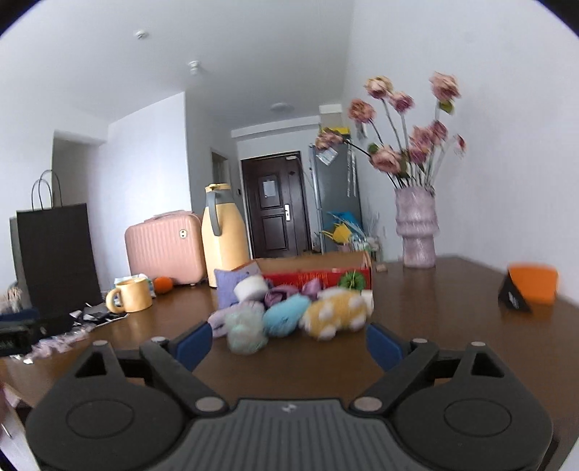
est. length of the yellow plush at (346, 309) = 106 mm
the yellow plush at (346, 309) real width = 50 mm
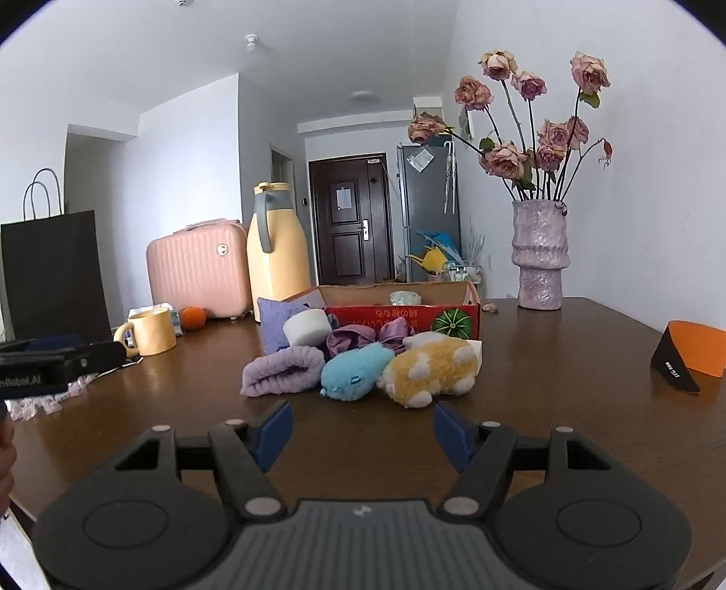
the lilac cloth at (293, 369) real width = 51 mm
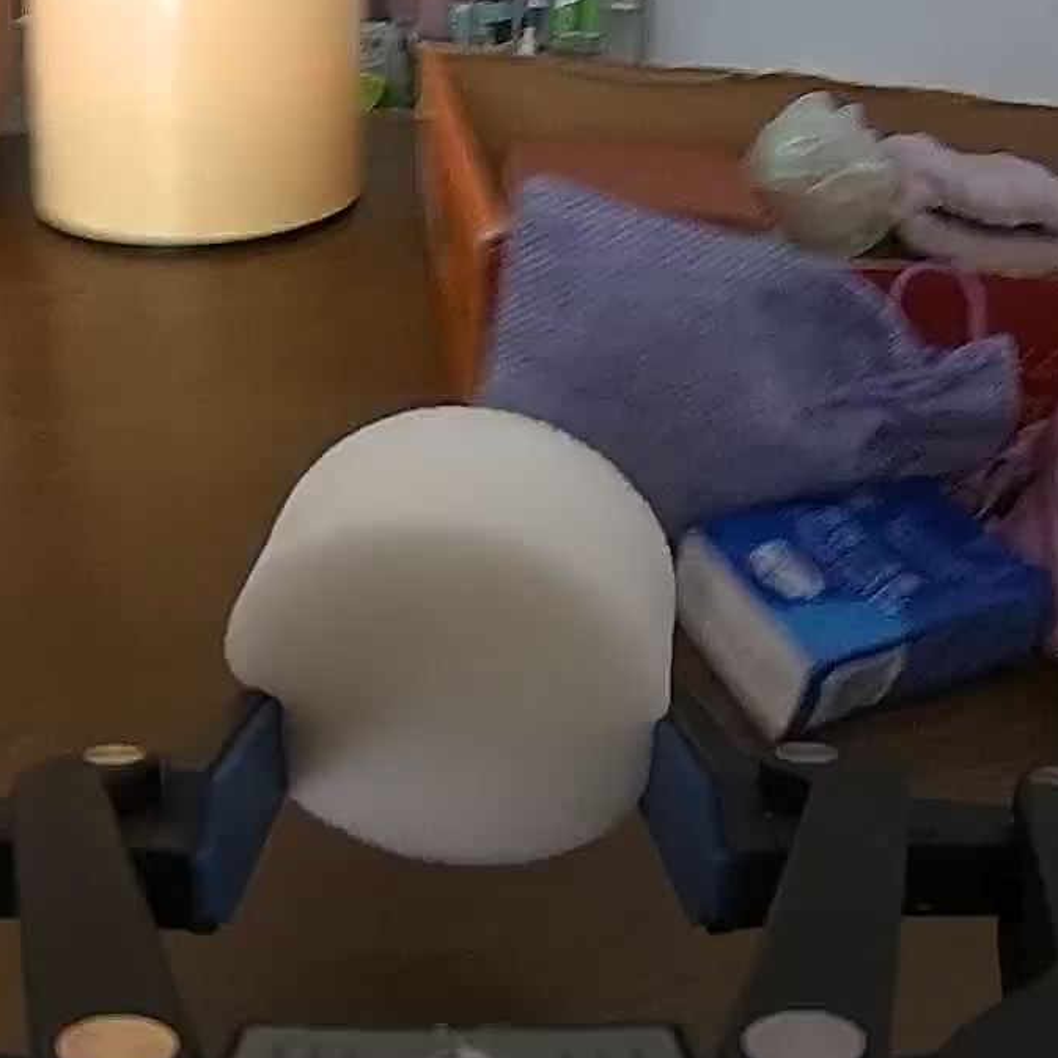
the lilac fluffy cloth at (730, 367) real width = 63 mm
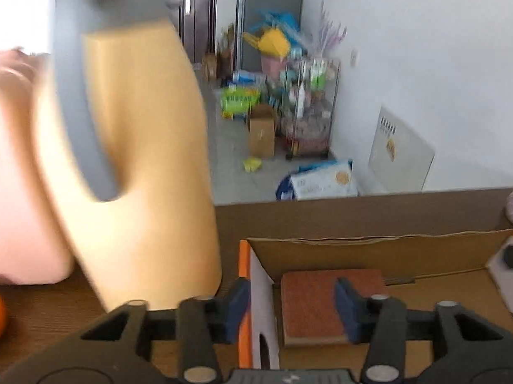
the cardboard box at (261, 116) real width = 163 mm
